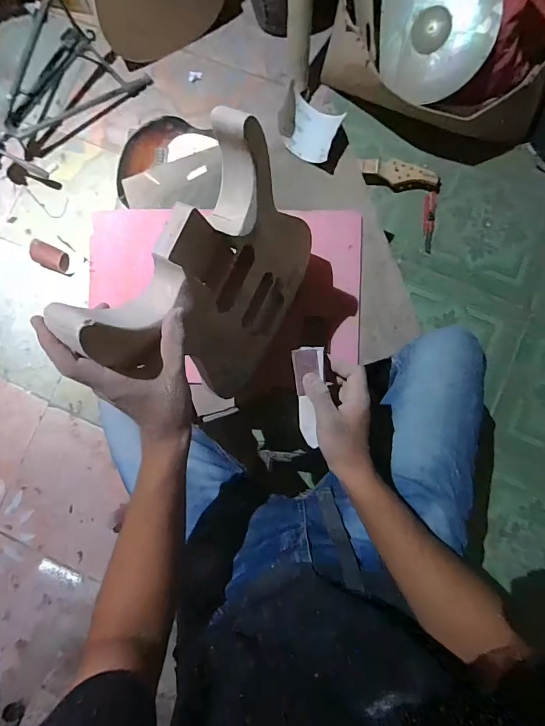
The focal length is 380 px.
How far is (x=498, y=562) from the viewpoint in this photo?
1018mm

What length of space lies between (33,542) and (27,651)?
0.299 meters

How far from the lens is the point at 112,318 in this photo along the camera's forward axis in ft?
1.073

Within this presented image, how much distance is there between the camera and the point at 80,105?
1.238m

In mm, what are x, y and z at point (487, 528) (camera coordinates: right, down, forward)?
(585, 452, 1037)

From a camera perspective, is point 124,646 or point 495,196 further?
point 495,196

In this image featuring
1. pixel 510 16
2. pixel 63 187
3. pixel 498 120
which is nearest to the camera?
pixel 510 16

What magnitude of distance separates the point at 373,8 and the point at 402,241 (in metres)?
0.554

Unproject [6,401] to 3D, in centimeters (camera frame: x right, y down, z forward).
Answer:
(-80.9, 11.8, 115.6)

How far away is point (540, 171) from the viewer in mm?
1084

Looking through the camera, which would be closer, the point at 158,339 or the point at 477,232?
the point at 158,339

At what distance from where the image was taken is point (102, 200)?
118.6 cm

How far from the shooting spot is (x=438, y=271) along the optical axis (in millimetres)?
1093

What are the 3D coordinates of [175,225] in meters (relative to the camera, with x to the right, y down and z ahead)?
(-0.088, -0.125, 0.347)

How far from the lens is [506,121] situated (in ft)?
3.286

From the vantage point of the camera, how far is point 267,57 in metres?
1.155

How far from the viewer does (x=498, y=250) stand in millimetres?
1087

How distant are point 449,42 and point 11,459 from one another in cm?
161.9

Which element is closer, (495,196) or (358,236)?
(358,236)

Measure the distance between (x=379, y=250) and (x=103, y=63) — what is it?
3.724ft

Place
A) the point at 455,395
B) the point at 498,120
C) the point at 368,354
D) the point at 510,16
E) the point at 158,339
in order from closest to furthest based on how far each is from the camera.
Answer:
the point at 158,339 → the point at 455,395 → the point at 368,354 → the point at 510,16 → the point at 498,120

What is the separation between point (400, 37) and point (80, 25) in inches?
35.90

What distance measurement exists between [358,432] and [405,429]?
169 mm
